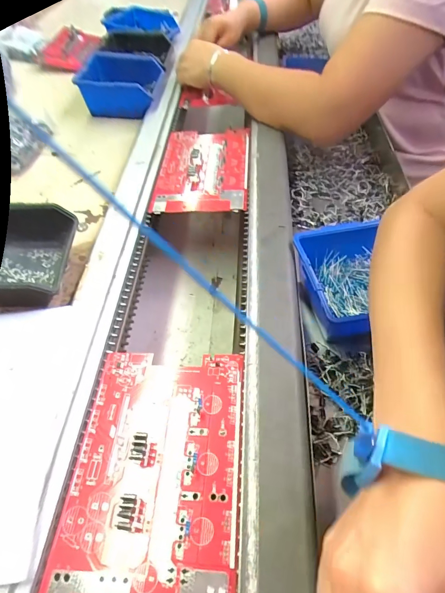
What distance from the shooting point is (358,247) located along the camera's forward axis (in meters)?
0.42

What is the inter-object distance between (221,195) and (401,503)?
1.316 feet

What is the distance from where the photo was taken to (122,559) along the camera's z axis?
0.24 m

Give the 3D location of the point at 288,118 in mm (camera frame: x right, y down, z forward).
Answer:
(100, -270, 546)

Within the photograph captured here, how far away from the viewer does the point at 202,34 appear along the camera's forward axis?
29.67 inches

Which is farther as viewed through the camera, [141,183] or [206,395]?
[141,183]

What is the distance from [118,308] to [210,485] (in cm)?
19.6

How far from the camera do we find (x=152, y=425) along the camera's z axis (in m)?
0.30

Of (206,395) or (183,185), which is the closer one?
(206,395)

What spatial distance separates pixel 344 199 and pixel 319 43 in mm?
629

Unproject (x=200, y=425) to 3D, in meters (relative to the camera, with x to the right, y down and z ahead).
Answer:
(-0.018, 0.106, 0.295)

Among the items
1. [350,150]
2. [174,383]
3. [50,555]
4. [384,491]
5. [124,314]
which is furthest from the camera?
[350,150]

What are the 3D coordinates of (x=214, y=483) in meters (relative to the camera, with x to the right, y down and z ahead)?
(-0.006, 0.140, 0.268)

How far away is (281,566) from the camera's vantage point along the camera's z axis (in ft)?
0.73

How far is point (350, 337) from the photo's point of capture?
1.258ft

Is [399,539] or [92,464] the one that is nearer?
[399,539]

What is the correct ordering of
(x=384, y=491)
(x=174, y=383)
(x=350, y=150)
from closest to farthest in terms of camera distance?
(x=384, y=491)
(x=174, y=383)
(x=350, y=150)

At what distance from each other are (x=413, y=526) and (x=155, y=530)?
17.1 centimetres

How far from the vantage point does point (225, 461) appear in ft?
0.91

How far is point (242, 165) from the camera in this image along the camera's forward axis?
20.58 inches

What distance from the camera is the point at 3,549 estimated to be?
0.24 metres

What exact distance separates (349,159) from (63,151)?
1.525 ft

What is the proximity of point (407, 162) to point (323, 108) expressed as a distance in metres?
0.24
